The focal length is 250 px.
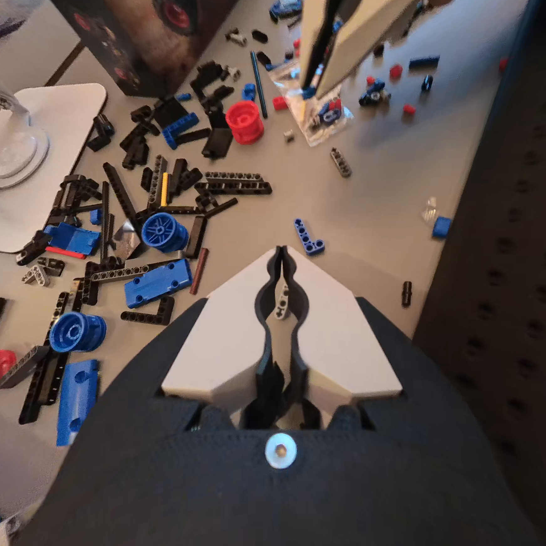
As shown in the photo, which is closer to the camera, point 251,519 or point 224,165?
point 251,519

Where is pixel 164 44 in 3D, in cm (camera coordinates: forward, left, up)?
(25.9, 10.7, 22.8)

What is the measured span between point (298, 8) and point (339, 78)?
232mm

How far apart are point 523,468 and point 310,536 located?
0.471 ft

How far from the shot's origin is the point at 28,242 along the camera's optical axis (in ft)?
0.845

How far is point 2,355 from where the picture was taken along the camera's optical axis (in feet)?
0.722

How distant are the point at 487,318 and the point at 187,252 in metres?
0.208

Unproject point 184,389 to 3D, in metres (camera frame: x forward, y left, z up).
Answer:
(0.065, 0.022, -0.030)

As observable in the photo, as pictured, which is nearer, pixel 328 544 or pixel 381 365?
pixel 328 544

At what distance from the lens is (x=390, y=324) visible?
8.2 cm

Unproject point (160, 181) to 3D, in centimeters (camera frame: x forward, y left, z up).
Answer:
(24.3, 10.5, 8.6)

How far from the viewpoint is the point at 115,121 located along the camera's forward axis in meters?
0.296

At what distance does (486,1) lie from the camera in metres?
0.224

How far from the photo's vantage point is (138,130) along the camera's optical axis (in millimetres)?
271

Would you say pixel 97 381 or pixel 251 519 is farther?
pixel 97 381

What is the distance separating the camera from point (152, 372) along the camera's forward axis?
0.228 ft

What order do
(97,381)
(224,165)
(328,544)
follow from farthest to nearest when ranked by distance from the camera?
(224,165)
(97,381)
(328,544)

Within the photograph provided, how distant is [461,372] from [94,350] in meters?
0.259

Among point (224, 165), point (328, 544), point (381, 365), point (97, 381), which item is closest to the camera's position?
point (328, 544)

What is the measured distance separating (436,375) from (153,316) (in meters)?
0.194

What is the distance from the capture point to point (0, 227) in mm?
279

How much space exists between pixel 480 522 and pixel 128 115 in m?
0.388

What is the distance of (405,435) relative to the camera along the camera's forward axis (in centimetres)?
5.3
